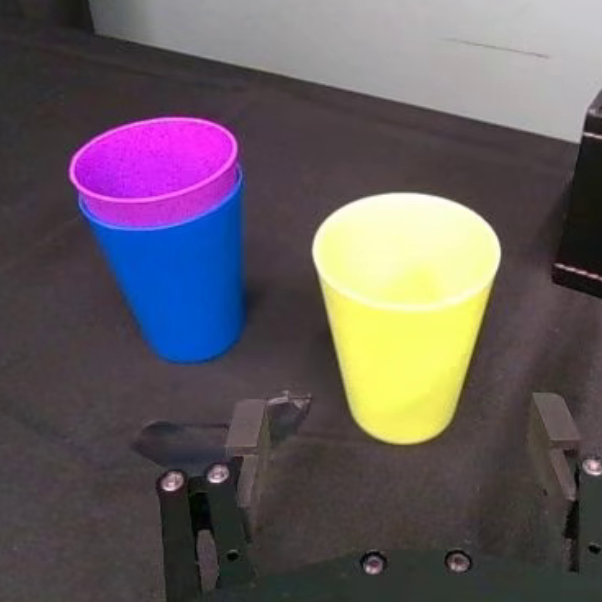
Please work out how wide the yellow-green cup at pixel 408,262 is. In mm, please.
53 millimetres
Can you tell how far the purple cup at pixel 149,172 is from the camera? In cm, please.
28.1 centimetres
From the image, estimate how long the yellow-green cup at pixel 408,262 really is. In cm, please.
9.0 centimetres
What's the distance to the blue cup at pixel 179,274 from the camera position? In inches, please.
9.8 inches
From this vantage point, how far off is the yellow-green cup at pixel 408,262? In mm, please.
256 millimetres
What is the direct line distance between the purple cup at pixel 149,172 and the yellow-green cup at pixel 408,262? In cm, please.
12.0 centimetres
